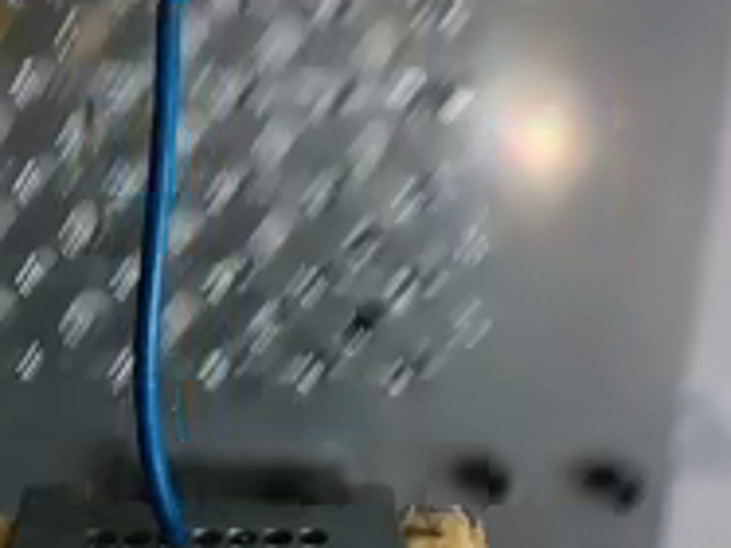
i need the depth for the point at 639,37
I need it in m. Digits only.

0.257

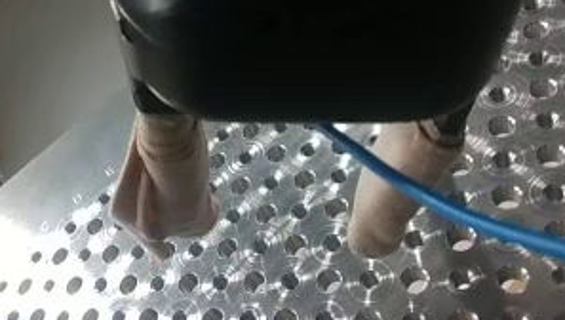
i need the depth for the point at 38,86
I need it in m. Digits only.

1.629

